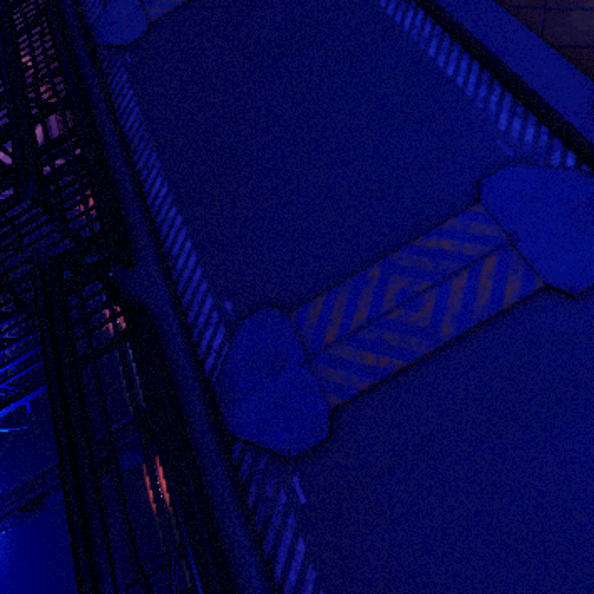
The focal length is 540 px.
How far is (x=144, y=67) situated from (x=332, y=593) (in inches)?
207

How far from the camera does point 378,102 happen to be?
15.0ft

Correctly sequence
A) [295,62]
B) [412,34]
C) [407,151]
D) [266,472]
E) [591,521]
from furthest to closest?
[295,62]
[412,34]
[407,151]
[266,472]
[591,521]

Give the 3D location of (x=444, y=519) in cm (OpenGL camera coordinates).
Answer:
(87, -126, -343)

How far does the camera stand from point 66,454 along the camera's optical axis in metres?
2.73

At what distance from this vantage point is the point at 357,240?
13.8 ft

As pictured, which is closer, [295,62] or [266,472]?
[266,472]

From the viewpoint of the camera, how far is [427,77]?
4.50m

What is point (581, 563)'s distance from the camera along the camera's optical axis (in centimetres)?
316

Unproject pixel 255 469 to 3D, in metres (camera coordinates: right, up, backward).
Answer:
(-0.28, -1.12, -3.89)

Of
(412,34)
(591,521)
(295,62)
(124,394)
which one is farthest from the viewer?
(124,394)

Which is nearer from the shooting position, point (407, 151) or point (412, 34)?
point (407, 151)

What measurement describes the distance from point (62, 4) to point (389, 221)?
5.57 m

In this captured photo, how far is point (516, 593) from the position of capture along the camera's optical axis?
10.6 feet

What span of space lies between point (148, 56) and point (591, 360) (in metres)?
5.33

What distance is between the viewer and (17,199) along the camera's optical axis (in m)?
5.91

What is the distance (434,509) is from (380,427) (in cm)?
55

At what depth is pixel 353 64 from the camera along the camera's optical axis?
4815mm

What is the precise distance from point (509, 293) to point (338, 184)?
1.61 meters

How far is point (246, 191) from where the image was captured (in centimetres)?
470

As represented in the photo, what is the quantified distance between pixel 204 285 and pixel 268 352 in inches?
33.7

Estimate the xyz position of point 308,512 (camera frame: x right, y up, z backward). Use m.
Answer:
(0.08, -1.32, -3.69)

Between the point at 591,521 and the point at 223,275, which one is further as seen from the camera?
the point at 223,275
